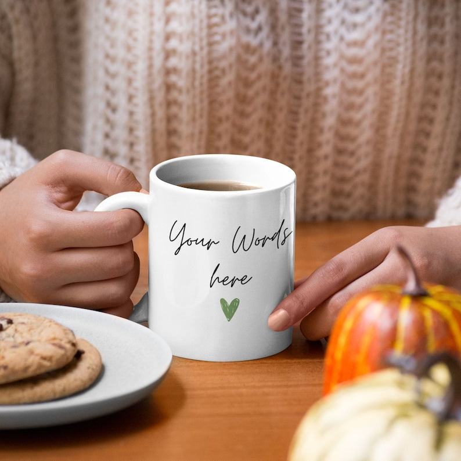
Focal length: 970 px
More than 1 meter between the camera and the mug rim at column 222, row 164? No.
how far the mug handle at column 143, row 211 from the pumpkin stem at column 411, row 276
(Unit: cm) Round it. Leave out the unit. 19
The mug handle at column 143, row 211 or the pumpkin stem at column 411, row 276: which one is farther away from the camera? mug handle
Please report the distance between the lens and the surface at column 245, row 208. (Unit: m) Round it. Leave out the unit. 0.50
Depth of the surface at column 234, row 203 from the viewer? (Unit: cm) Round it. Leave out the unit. 50
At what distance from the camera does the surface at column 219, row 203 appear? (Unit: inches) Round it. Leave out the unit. 20
